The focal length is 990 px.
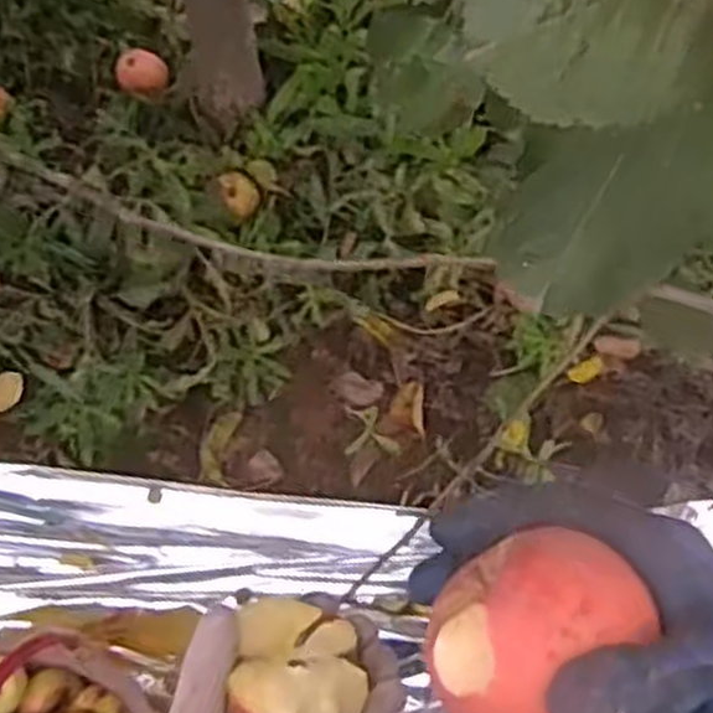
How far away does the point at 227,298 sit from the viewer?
4.255 ft

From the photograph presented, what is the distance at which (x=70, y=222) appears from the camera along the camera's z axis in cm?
141.1

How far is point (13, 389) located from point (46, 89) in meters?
0.55

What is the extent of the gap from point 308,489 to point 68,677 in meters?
0.38

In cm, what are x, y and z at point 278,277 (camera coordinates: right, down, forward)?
(-10.3, -10.5, 132.5)

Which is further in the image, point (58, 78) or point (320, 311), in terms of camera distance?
point (58, 78)

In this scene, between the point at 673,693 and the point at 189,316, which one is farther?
the point at 189,316

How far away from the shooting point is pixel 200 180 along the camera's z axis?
1.44 meters

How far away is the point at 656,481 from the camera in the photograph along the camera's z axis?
127.7cm

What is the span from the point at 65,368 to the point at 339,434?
384 millimetres

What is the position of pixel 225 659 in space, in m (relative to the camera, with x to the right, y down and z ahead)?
(-0.066, 0.151, 0.492)

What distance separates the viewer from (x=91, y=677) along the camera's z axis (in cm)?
119.3

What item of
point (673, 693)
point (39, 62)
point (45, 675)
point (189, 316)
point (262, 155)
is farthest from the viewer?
point (39, 62)

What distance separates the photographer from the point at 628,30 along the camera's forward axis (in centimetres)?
15.5

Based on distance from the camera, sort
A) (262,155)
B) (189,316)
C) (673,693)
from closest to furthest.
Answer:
(673,693) < (189,316) < (262,155)

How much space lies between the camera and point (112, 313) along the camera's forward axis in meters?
1.37

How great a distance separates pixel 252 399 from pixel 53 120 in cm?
58.2

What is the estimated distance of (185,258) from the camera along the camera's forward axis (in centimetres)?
128.8

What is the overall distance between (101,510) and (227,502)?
0.597ft

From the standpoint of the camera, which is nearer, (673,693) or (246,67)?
(673,693)

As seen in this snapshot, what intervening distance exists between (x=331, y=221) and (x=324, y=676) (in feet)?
3.09

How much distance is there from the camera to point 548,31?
16.0 centimetres

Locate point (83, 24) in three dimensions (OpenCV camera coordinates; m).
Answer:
(-0.426, -0.519, 1.593)
